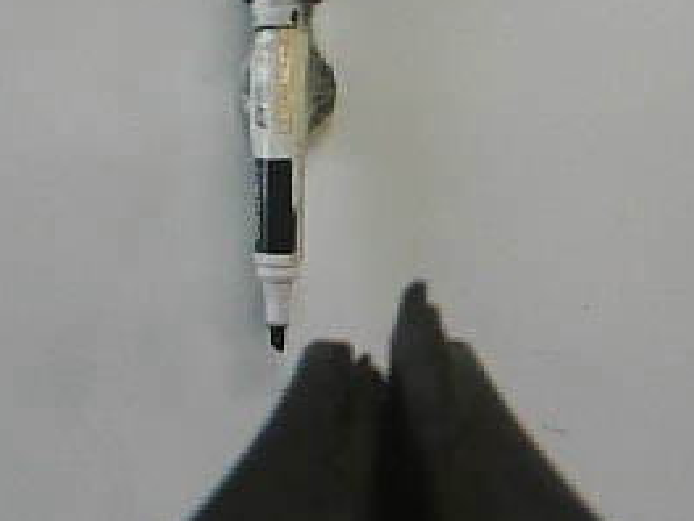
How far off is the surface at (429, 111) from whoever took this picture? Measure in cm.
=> 39.7 cm
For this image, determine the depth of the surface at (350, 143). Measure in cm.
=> 40.1 cm
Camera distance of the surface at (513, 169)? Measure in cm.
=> 39.8 cm
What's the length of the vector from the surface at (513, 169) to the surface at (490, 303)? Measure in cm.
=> 4.3 cm
